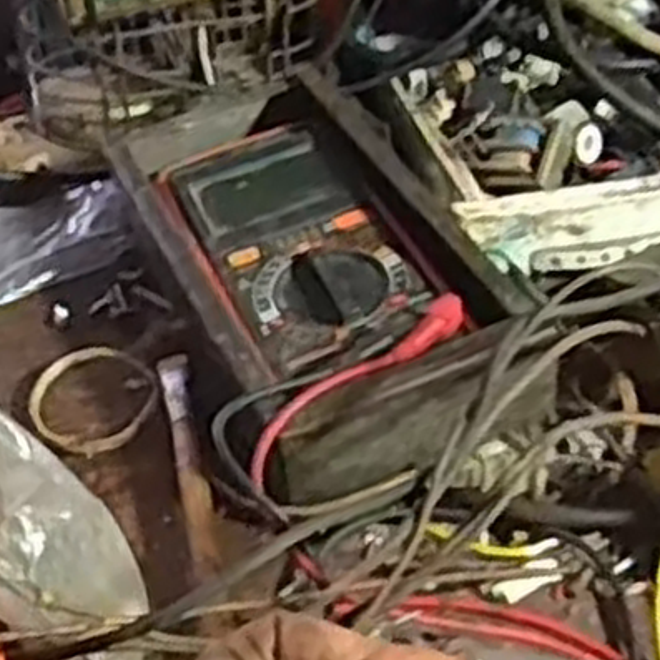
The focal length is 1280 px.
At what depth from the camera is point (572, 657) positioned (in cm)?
41.1

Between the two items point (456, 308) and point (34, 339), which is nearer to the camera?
point (456, 308)

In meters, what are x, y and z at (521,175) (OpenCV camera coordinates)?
(0.084, -0.068, 0.573)

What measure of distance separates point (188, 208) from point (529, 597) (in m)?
0.214

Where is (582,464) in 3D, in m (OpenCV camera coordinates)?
(0.094, 0.051, 0.489)

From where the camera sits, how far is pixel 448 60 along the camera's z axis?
0.629m

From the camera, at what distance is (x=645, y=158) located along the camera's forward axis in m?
0.594

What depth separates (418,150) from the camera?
592mm

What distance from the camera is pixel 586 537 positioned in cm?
46.8

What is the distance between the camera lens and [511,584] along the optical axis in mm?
447

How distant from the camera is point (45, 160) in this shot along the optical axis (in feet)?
2.032

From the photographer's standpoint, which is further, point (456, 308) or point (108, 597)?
point (456, 308)

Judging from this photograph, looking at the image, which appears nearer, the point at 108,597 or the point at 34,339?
the point at 108,597

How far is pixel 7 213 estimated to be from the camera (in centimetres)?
59.2

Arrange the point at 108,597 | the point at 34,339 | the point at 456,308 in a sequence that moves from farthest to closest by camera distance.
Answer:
the point at 34,339, the point at 456,308, the point at 108,597

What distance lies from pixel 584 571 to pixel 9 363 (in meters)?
0.242

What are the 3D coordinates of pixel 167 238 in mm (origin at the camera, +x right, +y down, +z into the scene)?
(-65, -36, 506)

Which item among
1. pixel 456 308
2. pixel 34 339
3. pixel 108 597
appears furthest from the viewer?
pixel 34 339

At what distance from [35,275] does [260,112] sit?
128mm

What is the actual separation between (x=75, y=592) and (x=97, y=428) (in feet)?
0.330

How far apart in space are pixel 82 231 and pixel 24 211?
3.3 centimetres

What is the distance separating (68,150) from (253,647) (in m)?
0.381

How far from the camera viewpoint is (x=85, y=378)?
51.1 centimetres
